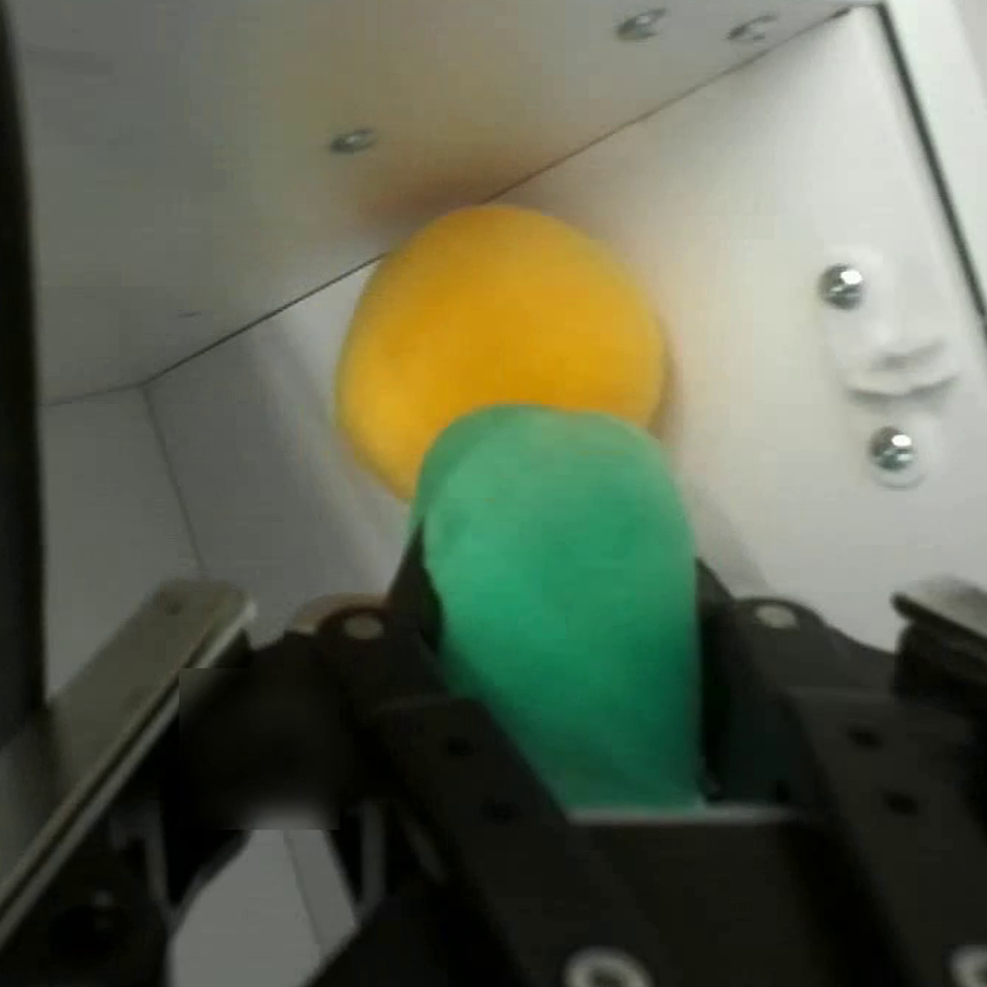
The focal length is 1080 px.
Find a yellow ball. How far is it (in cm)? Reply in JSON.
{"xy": [507, 313], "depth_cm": 21.3}
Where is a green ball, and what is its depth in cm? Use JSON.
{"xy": [547, 508], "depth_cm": 14.1}
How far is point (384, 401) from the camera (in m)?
0.23
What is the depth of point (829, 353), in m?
0.21
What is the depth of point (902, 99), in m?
0.19
